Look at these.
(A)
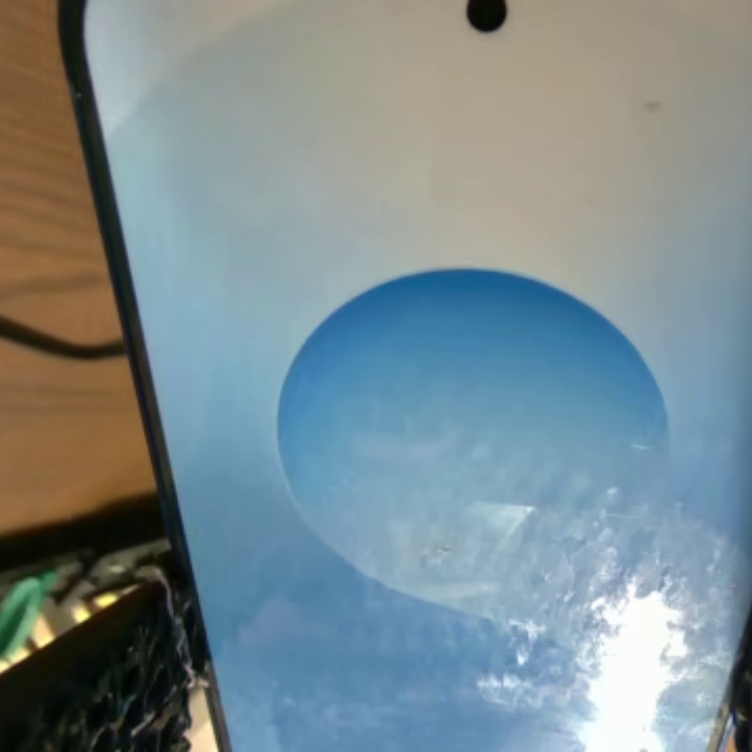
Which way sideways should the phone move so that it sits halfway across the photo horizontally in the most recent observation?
left

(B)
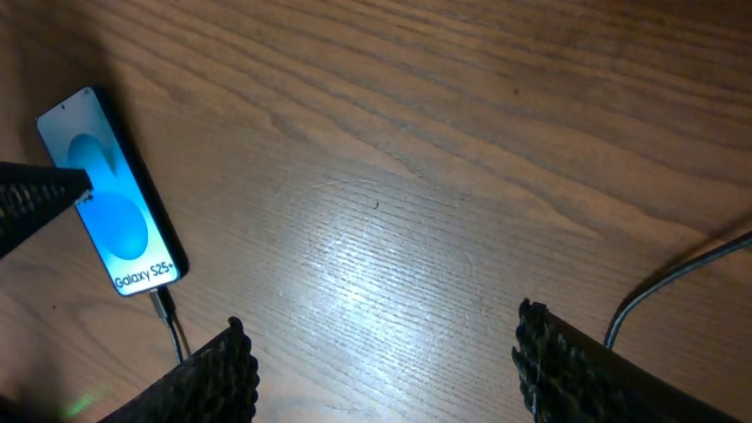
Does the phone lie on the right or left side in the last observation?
left

